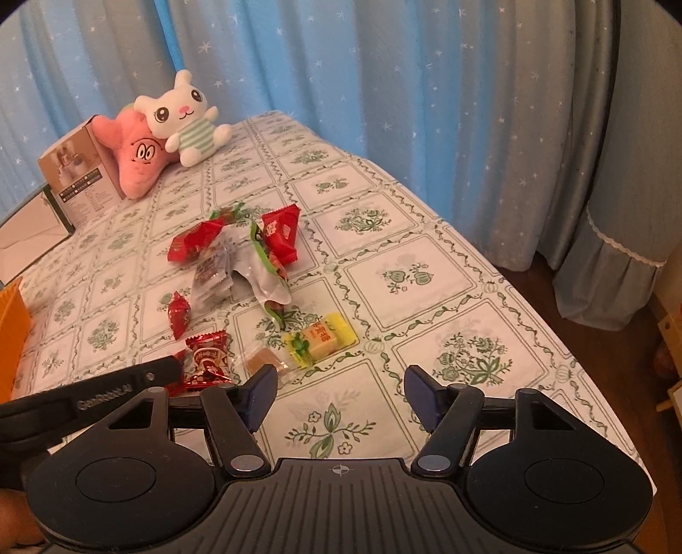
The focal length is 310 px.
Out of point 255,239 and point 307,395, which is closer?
point 307,395

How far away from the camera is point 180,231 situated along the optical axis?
0.364 metres

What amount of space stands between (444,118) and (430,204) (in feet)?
1.023

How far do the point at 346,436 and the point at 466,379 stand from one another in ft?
0.274

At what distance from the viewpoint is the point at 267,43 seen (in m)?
0.569

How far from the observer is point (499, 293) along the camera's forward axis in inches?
8.84

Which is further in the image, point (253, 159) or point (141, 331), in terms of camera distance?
point (253, 159)

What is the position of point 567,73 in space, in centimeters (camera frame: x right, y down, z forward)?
(64.1, -62.3, 55.5)

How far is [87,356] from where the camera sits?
257 millimetres

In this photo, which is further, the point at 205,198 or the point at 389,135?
the point at 389,135

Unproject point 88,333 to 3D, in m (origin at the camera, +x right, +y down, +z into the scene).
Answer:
(-0.288, 0.044, 0.279)

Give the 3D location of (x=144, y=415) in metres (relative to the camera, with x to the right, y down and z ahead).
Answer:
(-0.056, 0.034, 0.074)

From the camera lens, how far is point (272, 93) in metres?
0.665

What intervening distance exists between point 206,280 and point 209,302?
0.019m

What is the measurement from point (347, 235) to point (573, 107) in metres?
0.946

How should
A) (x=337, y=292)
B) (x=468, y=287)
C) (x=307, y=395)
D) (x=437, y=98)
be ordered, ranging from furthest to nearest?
(x=437, y=98) → (x=337, y=292) → (x=468, y=287) → (x=307, y=395)

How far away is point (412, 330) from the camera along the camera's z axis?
220 mm

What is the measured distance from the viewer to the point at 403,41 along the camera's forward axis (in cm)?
57.2

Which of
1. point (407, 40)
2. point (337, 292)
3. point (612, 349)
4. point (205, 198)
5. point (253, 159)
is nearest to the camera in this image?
point (337, 292)

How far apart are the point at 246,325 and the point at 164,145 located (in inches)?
18.71

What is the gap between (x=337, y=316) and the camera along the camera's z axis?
0.760 ft

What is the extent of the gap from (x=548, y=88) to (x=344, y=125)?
24.32 inches

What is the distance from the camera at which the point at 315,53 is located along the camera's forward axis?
2.009ft
